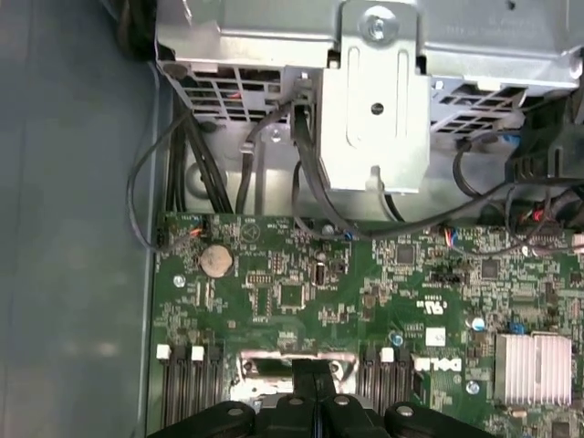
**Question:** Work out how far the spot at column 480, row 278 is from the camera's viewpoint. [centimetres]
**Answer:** The distance between the lens and the spot at column 480, row 278 is 24.0 cm.

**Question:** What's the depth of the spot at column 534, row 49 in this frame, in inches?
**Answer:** The spot at column 534, row 49 has a depth from the camera of 6.3 in.

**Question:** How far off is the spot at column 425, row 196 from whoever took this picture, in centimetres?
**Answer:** Measured from the camera, the spot at column 425, row 196 is 25.4 cm away.

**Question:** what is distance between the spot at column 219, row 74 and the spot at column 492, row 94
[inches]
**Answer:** Taking depth into account, the spot at column 219, row 74 and the spot at column 492, row 94 are 5.3 in apart.

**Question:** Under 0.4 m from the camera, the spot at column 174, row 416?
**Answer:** Yes

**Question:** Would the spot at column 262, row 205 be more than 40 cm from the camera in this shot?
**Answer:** No

